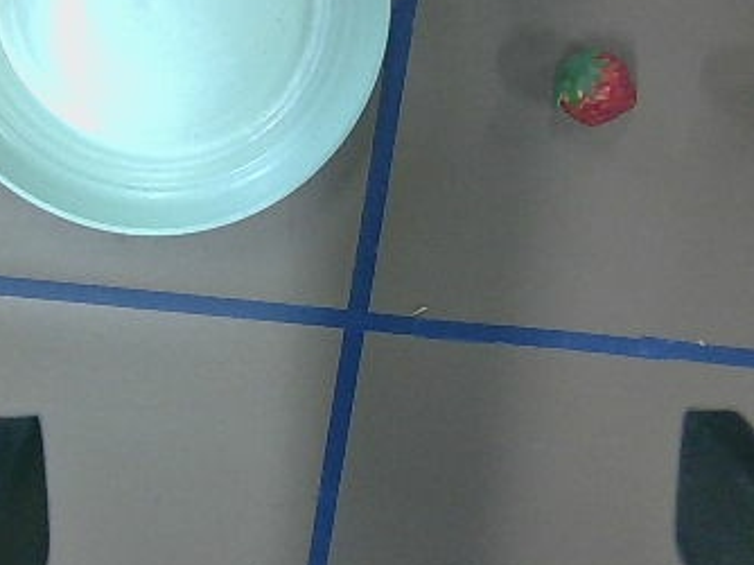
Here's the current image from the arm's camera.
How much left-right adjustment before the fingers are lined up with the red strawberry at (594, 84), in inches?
4.3 to the right
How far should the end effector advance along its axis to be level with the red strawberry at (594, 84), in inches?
11.4
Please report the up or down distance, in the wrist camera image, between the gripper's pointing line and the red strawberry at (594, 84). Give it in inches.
0.7 up
